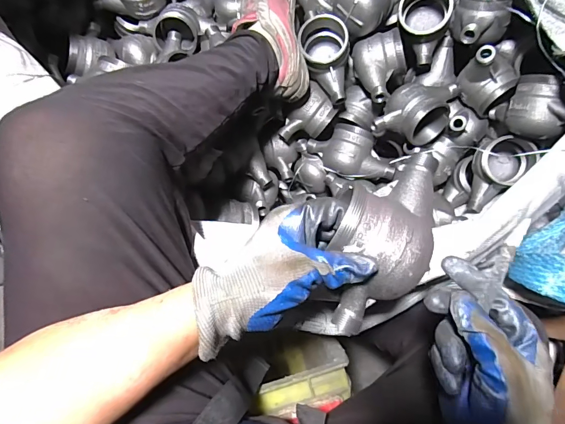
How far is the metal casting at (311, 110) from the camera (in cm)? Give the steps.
Opposite edges: (322, 89), (286, 142)
True size: about 11.5 cm
Size in the image = sqrt((322 - 286)^2 + (142 - 89)^2) = 64 px
Focal length: about 370 px
Depth = focal length * true size / size in the image = 370 * 11.5 / 64 = 66.5 cm
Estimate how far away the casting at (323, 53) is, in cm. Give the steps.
Opposite edges: (317, 14), (342, 102)
True size: about 14.7 cm
Size in the image = sqrt((342 - 317)^2 + (102 - 14)^2) = 91 px
Depth = focal length * true size / size in the image = 370 * 14.7 / 91 = 59.8 cm
